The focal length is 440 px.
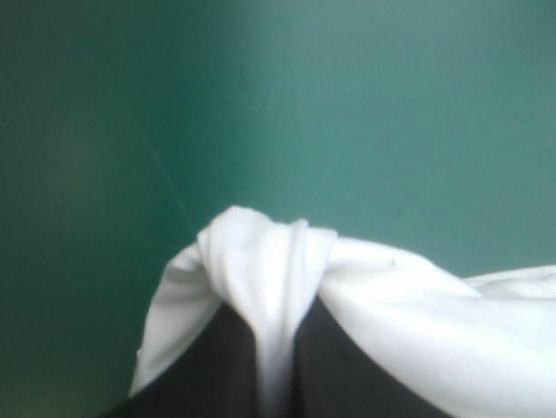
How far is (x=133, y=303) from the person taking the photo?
0.20m

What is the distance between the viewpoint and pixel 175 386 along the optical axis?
0.07 meters

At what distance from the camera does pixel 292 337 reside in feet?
0.29

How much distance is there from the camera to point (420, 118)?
0.779 feet

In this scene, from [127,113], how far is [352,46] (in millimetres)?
134

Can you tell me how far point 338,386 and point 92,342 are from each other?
16.1 cm

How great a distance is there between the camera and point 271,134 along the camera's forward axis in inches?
9.26

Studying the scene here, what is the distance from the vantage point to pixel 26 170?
9.03 inches

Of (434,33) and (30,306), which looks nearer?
(30,306)

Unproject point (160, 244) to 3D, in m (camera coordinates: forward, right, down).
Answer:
(0.214, -0.056, 0.017)

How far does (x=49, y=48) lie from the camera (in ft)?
0.85

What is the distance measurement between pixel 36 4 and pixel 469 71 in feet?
0.86

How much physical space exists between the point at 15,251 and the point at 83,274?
37 millimetres

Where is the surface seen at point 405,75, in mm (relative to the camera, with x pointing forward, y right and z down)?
(248, 72, -75)

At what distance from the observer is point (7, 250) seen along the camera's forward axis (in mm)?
214

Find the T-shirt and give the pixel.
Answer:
[420, 296]
